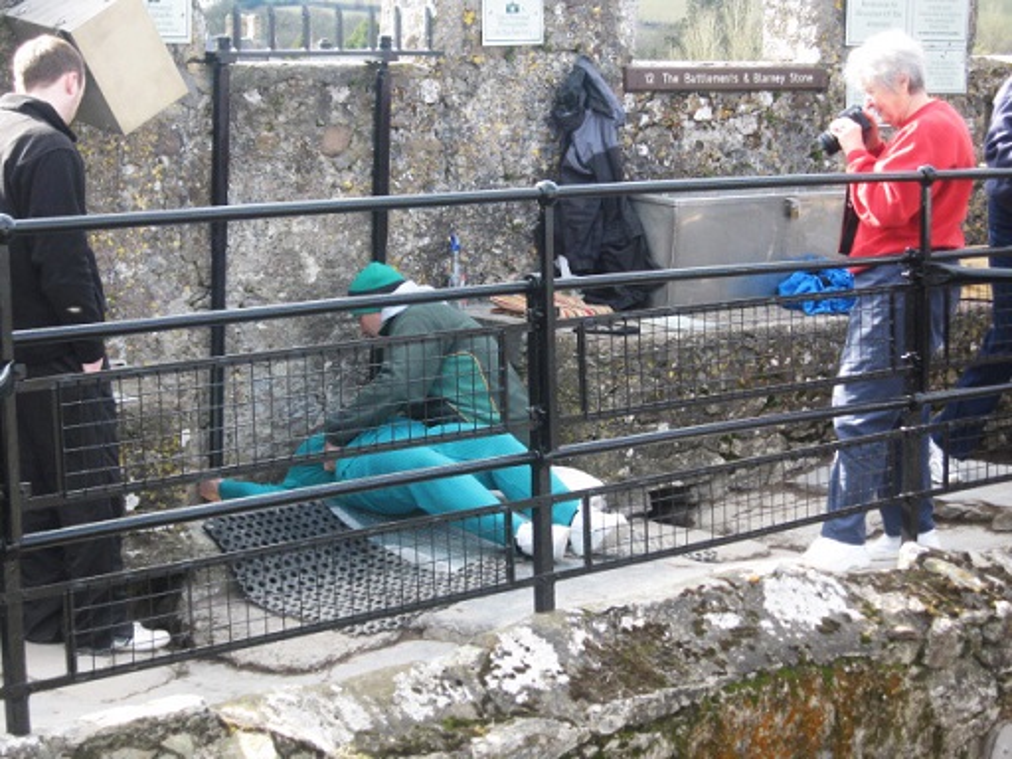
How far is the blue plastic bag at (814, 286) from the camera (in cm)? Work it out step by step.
Endpoints: (776, 291), (853, 288)
Real size ≈ 33.5 cm
Size in pixels = √((853 − 776)² + (291 − 288)²) = 77 px
Focal length ≈ 1670 px
Distance = focal length × real size ÷ size in pixels = 1670 × 33.5 ÷ 77 = 726.6 cm
